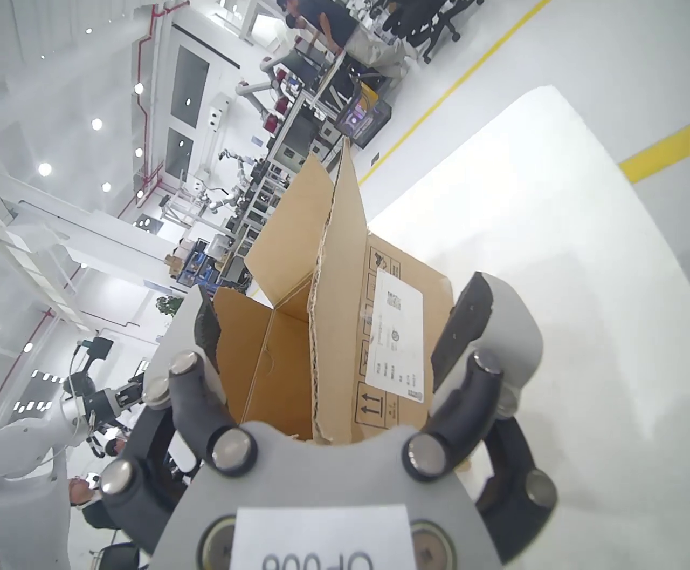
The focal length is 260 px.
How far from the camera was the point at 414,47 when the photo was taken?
7.754 feet

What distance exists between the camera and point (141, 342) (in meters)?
4.831

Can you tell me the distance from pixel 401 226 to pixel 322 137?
340.8 cm

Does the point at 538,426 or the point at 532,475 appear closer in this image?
the point at 532,475

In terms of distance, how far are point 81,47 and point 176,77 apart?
6.453 feet

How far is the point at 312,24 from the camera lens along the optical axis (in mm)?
2190

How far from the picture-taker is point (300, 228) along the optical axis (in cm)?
39.9

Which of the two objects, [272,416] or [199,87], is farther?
[199,87]

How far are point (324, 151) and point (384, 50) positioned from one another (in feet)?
4.557

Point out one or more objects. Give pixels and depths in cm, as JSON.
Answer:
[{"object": "box", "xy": [284, 260], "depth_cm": 46.1}]

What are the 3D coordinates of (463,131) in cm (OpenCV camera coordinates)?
(79.6, -88.6, 152.8)

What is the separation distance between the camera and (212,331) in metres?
0.104

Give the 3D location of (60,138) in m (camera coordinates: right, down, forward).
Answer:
(-4.097, -2.072, 3.564)

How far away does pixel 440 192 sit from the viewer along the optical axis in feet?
1.569

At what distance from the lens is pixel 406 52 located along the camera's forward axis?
100.87 inches

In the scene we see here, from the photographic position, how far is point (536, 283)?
10.62 inches

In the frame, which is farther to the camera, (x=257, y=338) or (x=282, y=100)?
(x=282, y=100)

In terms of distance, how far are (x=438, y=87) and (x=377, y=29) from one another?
1.027m
